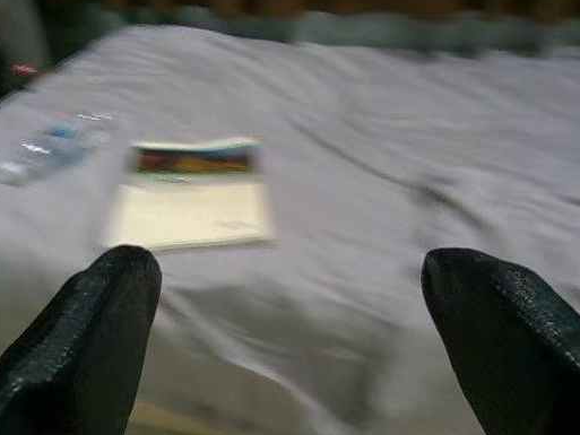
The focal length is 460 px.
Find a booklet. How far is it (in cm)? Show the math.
Location: (193, 193)
Edges: (117, 197), (266, 191)
Apparent span = √((266 − 117)² + (197 − 191)²) = 149 px
Real span ≈ 20.7 cm
Depth = focal length × real span / apparent span = 460 × 20.7 / 149 = 63.9 cm
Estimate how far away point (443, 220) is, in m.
0.552
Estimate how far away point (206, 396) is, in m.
0.556
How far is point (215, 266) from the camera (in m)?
0.536
